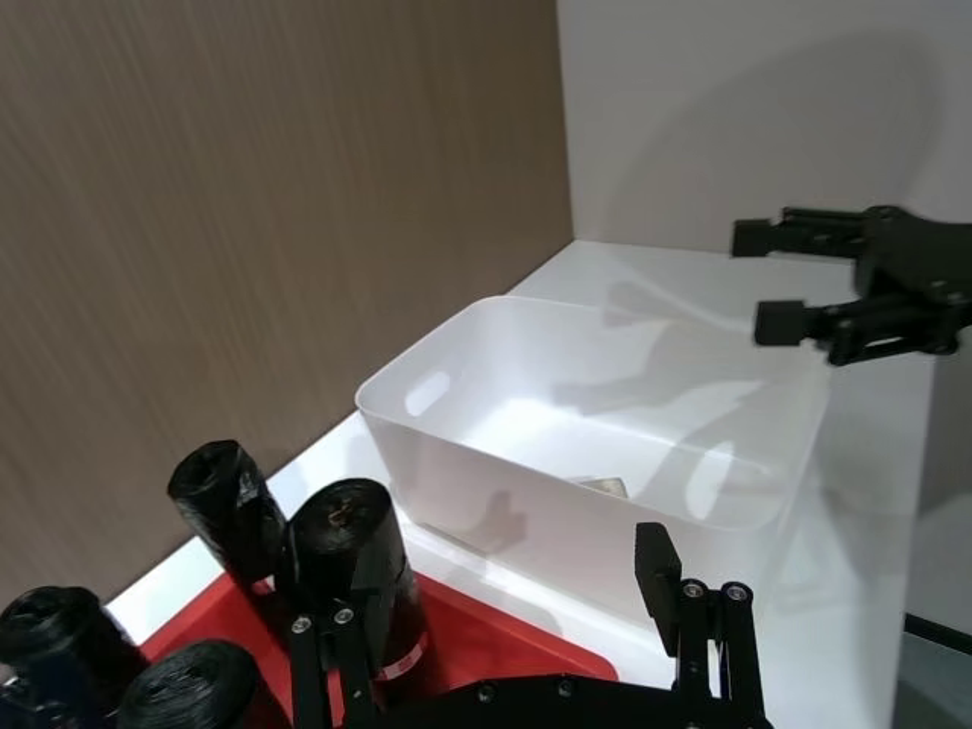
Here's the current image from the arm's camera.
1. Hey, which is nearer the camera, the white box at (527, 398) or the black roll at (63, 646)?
The black roll
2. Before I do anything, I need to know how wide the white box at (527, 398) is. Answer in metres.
0.292 m
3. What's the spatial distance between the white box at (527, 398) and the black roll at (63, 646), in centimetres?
41.0 cm
